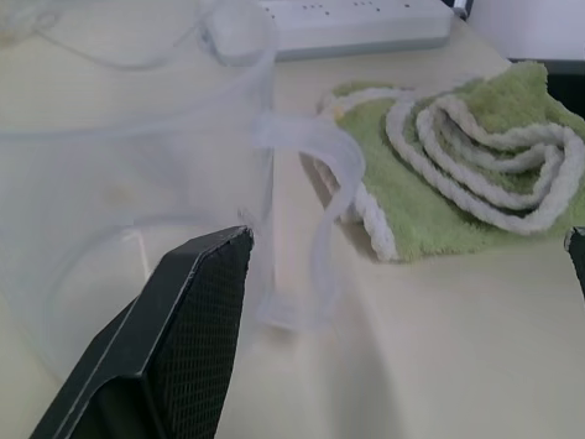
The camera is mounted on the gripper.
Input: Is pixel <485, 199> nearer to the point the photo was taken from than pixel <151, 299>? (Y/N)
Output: N.
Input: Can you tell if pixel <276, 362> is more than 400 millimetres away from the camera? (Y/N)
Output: N.
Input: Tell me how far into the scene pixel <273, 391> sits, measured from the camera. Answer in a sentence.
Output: The scene depth at pixel <273, 391> is 158 millimetres.
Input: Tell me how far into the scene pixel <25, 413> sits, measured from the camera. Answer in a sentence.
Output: In this image, the depth of pixel <25, 413> is roughly 157 millimetres.
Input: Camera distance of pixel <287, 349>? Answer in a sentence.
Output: Pixel <287, 349> has a depth from the camera of 169 millimetres.
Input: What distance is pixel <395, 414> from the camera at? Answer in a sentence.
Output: The distance between the lens and pixel <395, 414> is 152 millimetres.
